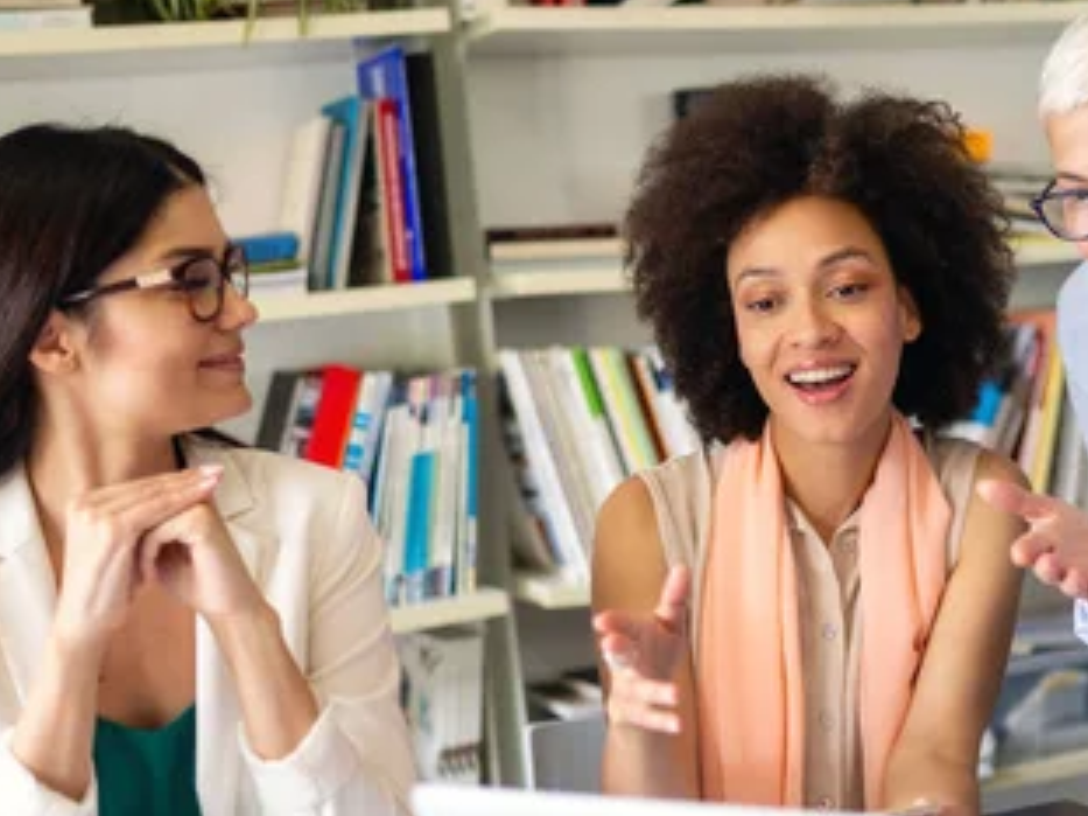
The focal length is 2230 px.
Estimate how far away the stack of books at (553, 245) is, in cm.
317.6
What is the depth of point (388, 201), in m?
3.086
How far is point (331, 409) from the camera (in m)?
3.076
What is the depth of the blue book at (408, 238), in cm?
309.6
